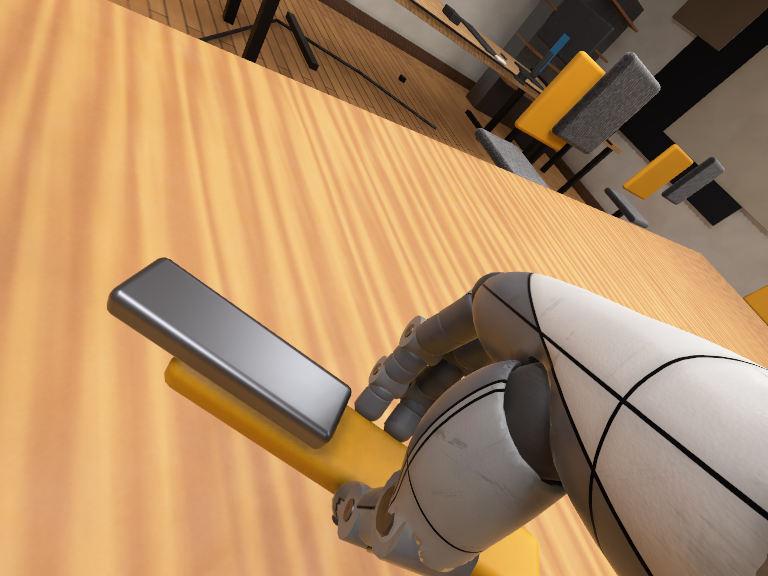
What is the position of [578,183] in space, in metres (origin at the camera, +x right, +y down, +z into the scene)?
(2.714, -1.458, 5.577)

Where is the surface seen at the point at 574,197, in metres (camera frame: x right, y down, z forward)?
(2.530, -1.202, 5.307)

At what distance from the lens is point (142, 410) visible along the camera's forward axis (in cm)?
30.6

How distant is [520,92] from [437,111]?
80.6cm

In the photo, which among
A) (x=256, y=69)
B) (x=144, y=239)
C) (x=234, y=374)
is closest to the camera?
(x=234, y=374)

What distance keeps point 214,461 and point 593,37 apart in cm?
380.5

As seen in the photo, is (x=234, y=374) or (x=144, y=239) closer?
(x=234, y=374)

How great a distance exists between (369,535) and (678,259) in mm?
2693

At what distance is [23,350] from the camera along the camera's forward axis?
0.286m

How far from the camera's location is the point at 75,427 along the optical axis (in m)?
0.277

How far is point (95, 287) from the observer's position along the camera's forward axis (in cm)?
34.0

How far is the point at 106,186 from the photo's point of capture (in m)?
0.405

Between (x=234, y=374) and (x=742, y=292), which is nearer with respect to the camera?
(x=234, y=374)

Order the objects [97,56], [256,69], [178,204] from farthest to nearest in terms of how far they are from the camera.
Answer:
[256,69] → [97,56] → [178,204]

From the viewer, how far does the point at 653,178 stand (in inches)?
114.85

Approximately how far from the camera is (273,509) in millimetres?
317

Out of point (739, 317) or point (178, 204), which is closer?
point (178, 204)

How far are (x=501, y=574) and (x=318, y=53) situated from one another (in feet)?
11.648

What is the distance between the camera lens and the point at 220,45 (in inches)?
90.29

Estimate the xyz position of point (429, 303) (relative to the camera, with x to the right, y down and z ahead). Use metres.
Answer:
(0.069, 0.024, 0.607)

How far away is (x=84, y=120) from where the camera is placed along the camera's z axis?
1.440 feet

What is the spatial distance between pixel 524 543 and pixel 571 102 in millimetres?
2185

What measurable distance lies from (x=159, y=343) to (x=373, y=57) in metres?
4.341
